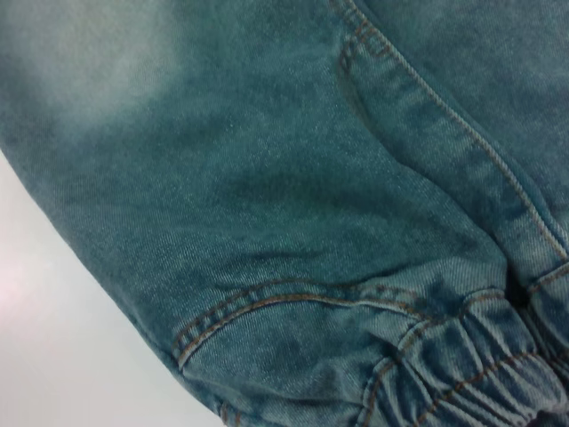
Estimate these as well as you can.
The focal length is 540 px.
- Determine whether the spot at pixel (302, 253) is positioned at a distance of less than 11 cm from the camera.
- No.
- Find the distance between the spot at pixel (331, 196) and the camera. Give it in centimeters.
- 22.9 cm.
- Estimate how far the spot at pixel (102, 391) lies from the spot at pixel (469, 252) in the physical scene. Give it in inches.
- 7.1 in.
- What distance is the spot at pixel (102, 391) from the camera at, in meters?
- 0.258 m.
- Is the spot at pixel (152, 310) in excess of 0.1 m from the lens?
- Yes.
